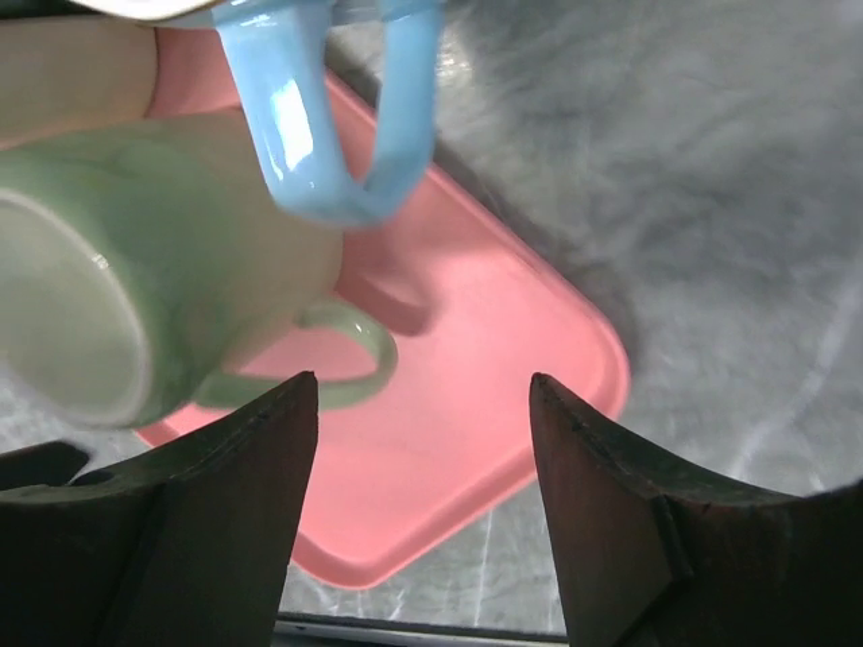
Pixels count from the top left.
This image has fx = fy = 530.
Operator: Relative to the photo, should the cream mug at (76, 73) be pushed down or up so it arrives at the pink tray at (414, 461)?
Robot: Down
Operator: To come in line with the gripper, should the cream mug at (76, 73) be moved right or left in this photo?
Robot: Right
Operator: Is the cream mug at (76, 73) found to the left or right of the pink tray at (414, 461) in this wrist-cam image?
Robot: Left
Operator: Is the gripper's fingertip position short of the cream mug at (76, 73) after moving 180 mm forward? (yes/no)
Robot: No
